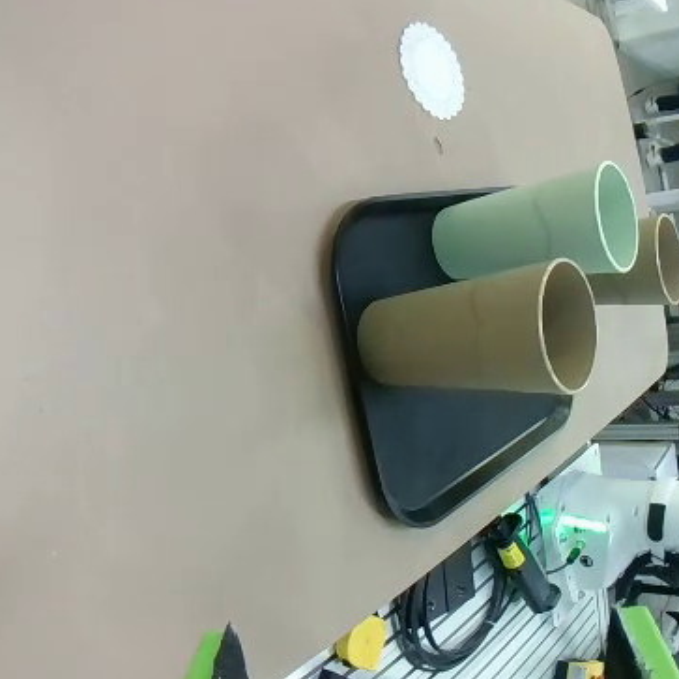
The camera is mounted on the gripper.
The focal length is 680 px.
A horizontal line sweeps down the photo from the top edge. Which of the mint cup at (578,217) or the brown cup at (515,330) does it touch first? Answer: the mint cup
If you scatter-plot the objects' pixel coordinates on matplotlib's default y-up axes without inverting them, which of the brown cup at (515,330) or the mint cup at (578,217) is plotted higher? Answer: the brown cup
